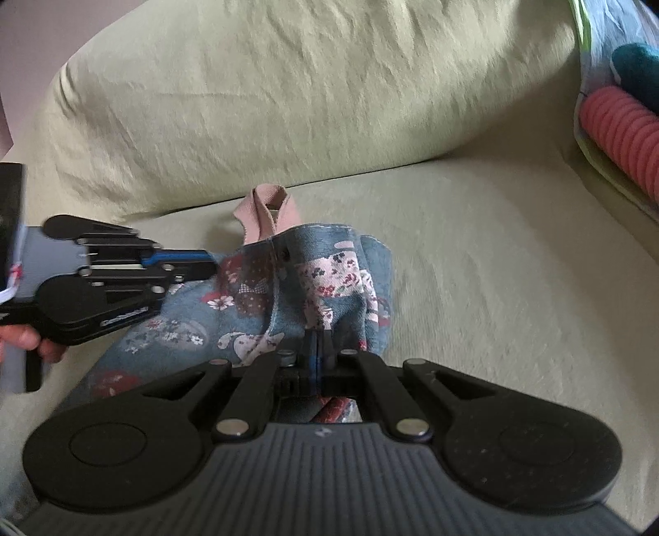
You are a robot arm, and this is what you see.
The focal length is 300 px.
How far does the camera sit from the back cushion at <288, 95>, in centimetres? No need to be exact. 38 cm
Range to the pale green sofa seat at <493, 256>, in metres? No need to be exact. 0.20 m
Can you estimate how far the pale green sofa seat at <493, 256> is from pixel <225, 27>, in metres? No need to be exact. 0.46 m
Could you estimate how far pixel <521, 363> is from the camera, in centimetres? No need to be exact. 12 cm
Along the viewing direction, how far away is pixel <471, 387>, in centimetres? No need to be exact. 7 cm
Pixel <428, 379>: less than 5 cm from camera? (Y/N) N
